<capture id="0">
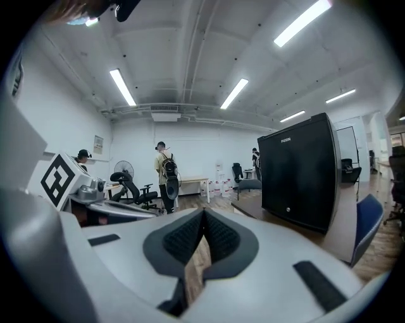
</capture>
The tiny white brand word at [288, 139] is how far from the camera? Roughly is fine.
0.4m
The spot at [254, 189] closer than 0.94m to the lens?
No
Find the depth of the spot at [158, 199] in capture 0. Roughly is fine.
3.2m
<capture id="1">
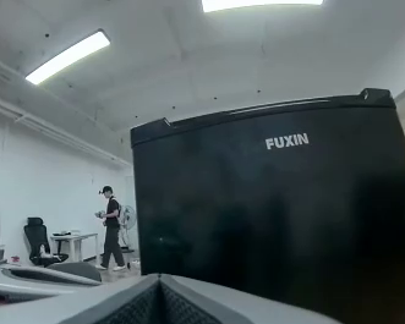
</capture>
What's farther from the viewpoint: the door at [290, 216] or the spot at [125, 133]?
The spot at [125, 133]
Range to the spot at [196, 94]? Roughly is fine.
4.6m
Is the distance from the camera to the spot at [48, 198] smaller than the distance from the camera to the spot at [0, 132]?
No
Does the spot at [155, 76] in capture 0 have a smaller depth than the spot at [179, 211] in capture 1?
No
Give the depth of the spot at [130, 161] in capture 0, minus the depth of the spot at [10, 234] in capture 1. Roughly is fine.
1.3m
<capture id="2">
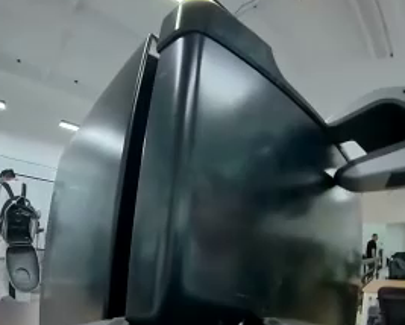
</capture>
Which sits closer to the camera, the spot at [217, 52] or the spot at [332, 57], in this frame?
The spot at [217, 52]
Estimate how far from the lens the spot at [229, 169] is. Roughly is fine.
0.1m
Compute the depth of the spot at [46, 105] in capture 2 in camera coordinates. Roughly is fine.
4.4m
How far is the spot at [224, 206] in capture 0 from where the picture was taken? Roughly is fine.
2.4m
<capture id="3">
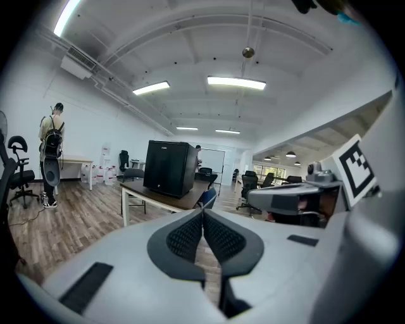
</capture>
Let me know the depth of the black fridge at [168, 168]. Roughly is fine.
0.8m
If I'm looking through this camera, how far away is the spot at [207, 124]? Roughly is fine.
5.9m
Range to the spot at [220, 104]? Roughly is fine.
4.0m
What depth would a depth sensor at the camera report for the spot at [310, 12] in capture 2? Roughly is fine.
2.5m
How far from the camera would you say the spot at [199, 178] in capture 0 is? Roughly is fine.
2.9m
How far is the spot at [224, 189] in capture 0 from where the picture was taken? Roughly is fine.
3.2m
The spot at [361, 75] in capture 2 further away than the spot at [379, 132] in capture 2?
Yes
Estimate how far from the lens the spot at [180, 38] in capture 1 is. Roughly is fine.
2.9m
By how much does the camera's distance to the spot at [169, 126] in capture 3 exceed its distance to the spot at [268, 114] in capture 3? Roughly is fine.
2.1m
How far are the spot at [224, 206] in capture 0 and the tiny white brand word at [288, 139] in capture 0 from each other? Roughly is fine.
2.4m
